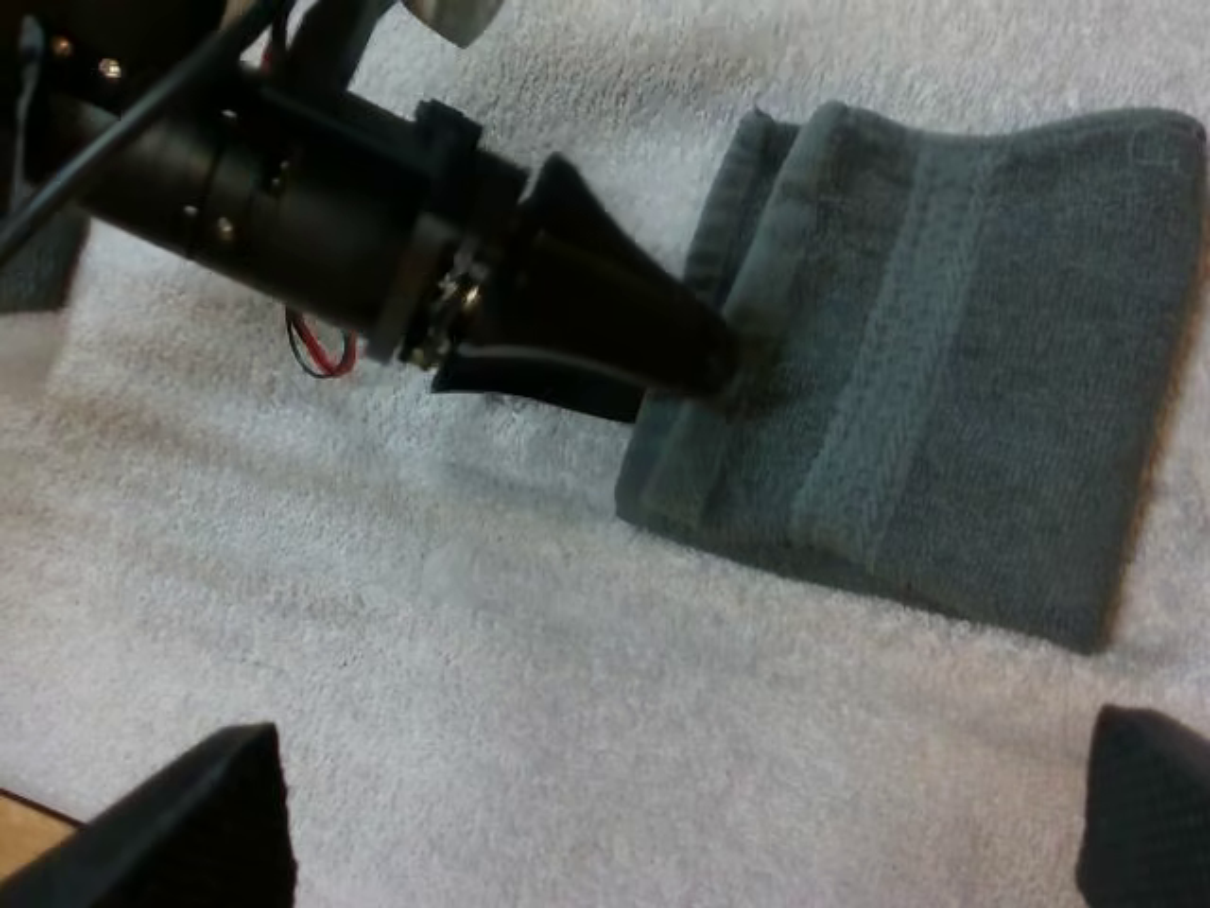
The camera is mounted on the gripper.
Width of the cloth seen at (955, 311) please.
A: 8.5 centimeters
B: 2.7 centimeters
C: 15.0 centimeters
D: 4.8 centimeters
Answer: C: 15.0 centimeters
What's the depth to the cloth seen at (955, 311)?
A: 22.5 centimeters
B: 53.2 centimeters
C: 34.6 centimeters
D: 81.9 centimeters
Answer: C: 34.6 centimeters
